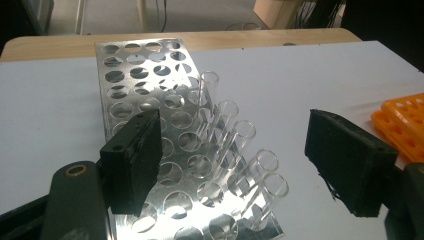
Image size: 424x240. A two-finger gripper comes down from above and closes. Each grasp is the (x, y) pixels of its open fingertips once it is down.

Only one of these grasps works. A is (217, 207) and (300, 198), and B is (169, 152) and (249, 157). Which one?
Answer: A

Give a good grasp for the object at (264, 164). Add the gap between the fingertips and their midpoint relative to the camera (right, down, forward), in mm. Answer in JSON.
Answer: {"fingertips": [[216, 187], [296, 189]], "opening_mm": 58, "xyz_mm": [32, 47, 150]}

